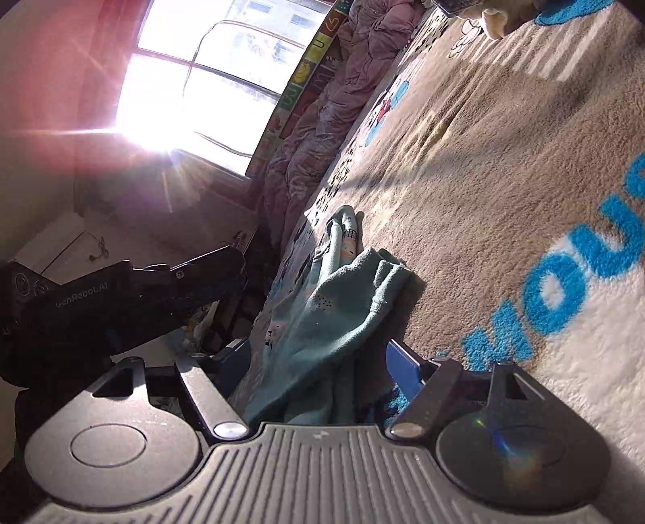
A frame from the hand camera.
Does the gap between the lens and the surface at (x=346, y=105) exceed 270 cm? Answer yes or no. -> no
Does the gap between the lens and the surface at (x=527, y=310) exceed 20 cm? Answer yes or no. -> no
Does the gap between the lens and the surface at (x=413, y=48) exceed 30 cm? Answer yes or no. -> yes
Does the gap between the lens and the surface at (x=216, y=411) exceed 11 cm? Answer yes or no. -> no
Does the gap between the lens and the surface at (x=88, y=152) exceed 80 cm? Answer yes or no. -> yes
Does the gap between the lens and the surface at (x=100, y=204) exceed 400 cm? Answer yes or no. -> no
